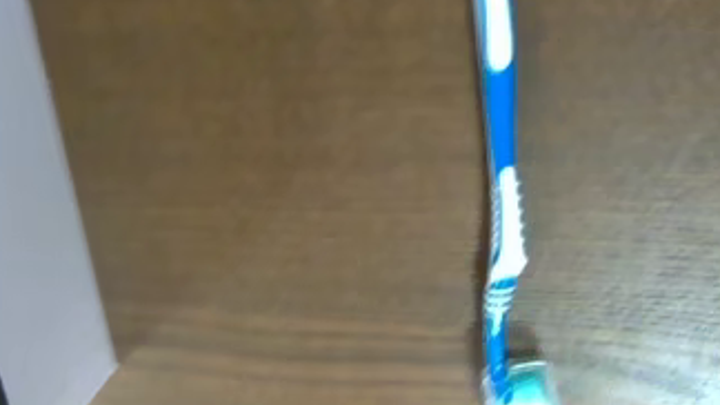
real distance the spot at (647, 241) to the spot at (436, 370) (mm) = 87
closer to camera (the spot at (158, 386) vs the spot at (647, 241)) = spot at (647, 241)
the spot at (363, 368) z-depth (mm) = 273
